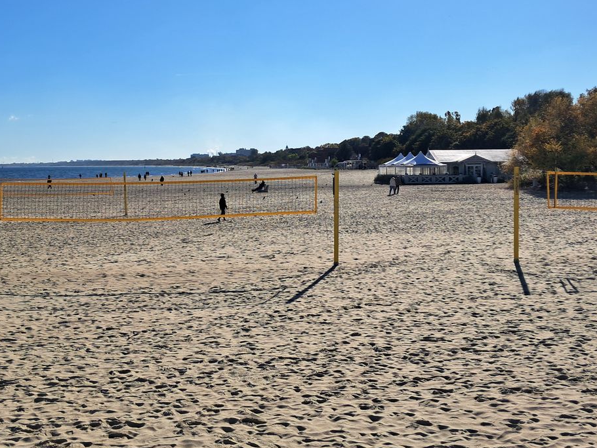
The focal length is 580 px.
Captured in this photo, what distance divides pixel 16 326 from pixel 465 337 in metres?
4.93

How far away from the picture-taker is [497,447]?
3.90m

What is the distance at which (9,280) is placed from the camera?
9165mm

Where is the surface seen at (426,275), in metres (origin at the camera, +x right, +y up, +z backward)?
(1.96, -0.78, -9.20)

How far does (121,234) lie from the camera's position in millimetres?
14683

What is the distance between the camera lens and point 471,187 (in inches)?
1402

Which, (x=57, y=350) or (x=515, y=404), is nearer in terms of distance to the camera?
(x=515, y=404)

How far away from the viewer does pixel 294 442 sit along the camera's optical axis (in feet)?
13.0

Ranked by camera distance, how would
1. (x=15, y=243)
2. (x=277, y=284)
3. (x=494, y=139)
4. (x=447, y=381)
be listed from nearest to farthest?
(x=447, y=381) → (x=277, y=284) → (x=15, y=243) → (x=494, y=139)

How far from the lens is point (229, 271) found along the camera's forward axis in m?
9.82

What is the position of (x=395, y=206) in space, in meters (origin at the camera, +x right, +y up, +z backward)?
(3.67, 0.70, -22.40)

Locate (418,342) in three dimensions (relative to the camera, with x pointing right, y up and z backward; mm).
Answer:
(1184, -1165, -6013)

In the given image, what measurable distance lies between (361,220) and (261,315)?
10.6 metres

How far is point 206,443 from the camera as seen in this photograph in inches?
154

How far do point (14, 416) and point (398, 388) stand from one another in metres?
2.92

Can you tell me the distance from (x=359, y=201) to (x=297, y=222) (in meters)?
9.19

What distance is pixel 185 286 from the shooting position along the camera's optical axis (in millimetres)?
8703

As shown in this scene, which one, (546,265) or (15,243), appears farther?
(15,243)

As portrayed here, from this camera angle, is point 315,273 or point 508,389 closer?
point 508,389

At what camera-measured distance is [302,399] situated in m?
4.66

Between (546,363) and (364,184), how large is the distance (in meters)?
37.1

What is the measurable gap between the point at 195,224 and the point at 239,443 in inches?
542

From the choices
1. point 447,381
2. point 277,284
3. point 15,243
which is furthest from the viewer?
point 15,243
